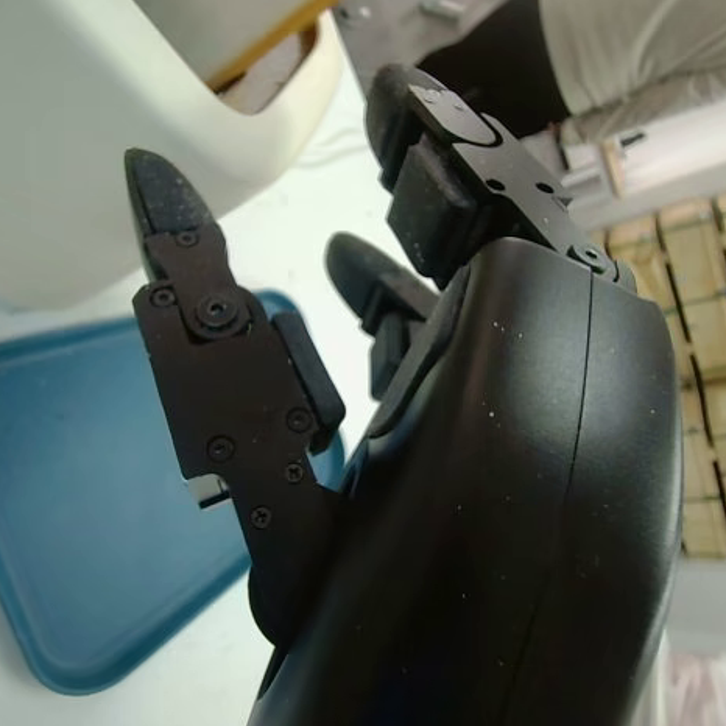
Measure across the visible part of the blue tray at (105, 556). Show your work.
True size ≈ 15.2 cm
Edges: (25, 338), (156, 648)
Size in the image = √((156 - 25)² + (648 - 338)²) = 337 px
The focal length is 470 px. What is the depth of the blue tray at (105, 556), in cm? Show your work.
Distance from the camera = focal length · true size / size in the image = 470 · 15.2 / 337 = 21.2 cm
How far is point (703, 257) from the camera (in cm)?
263.8
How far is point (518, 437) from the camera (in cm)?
5.9
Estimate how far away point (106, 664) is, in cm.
20.0
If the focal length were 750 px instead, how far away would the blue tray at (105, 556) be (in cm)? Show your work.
Distance from the camera = focal length · true size / size in the image = 750 · 15.2 / 337 = 33.8 cm
